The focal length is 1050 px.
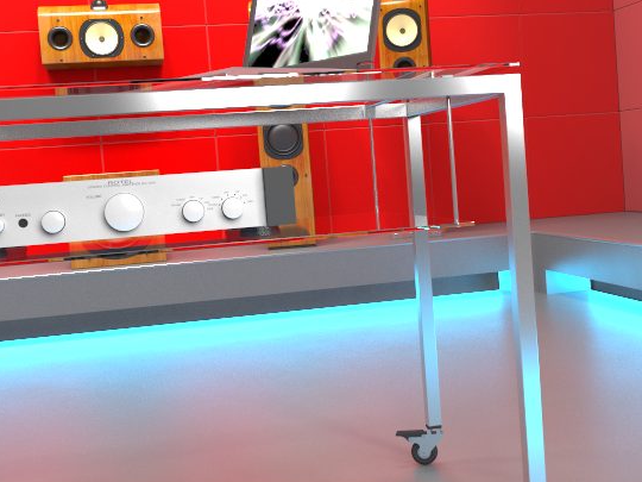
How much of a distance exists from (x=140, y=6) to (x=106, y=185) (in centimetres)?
336

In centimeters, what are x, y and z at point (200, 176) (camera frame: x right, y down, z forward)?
(-15, -8, 138)

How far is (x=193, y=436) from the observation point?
7.76ft

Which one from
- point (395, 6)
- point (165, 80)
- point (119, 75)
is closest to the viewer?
point (165, 80)

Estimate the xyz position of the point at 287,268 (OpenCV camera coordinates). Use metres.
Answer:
(-0.13, 0.11, 4.12)

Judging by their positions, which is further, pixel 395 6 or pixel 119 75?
pixel 119 75

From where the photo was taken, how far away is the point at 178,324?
4.22 m

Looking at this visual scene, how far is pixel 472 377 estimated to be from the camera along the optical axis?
2.72m

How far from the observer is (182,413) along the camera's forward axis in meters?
2.60

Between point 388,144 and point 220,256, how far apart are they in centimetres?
114

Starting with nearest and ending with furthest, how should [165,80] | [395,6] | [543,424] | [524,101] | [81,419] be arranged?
1. [165,80]
2. [543,424]
3. [81,419]
4. [395,6]
5. [524,101]

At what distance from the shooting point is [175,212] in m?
1.38

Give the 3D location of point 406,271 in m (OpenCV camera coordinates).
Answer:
(0.34, 0.12, 4.20)

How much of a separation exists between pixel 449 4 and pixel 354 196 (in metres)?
1.03

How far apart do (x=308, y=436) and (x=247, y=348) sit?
125 centimetres

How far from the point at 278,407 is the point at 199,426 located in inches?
8.5

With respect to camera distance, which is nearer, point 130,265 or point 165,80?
point 165,80

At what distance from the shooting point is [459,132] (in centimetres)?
502

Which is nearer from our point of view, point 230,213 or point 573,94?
point 230,213

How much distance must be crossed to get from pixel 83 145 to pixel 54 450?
2581 millimetres

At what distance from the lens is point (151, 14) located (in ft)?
14.9

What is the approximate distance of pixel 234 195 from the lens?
1.39 metres

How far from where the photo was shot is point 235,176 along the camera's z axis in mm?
1389
